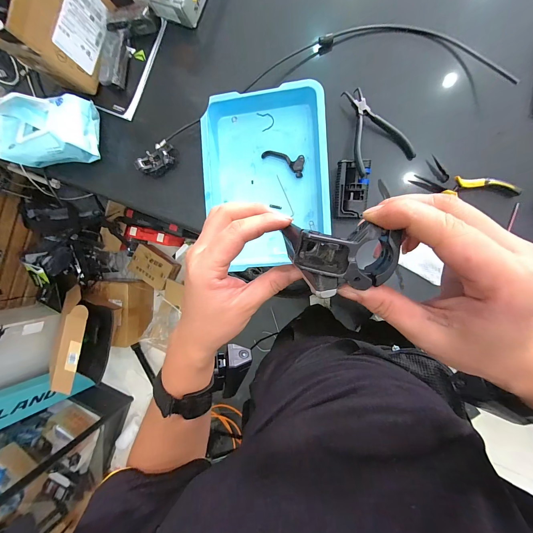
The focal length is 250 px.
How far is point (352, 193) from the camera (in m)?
0.427
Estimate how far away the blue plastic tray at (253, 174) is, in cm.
46.4
